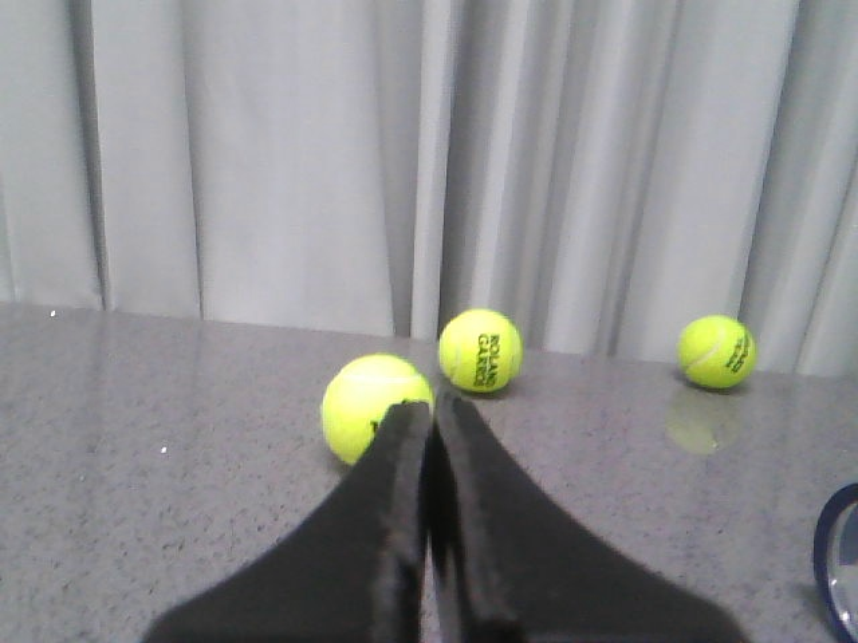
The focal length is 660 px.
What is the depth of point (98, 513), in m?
0.34
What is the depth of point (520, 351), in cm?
55.3
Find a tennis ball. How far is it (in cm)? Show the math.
Pixel: (380, 381)
Endpoints: (323, 434), (413, 366)
Size in pixels = √((413 - 323)² + (434 - 366)²) = 113 px
Actual size ≈ 6.7 cm
Depth = focal length · actual size / size in pixels = 660 · 6.7 / 113 = 39.1 cm
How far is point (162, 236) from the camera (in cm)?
66.3
